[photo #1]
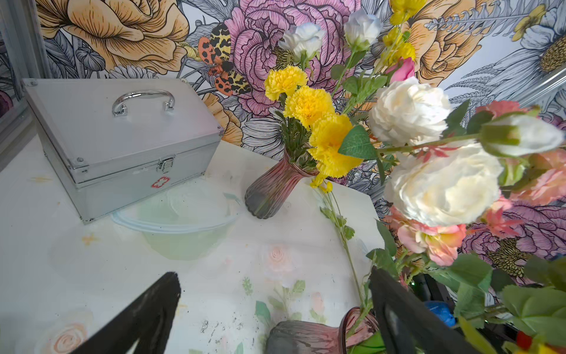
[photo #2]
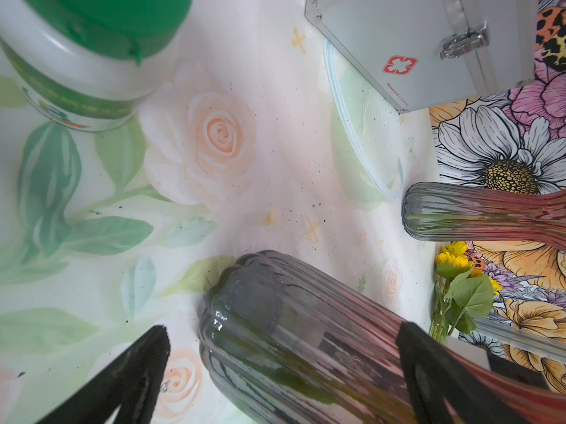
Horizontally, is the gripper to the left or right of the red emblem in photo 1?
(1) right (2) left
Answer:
(1)
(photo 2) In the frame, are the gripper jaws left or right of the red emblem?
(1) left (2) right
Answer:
(1)
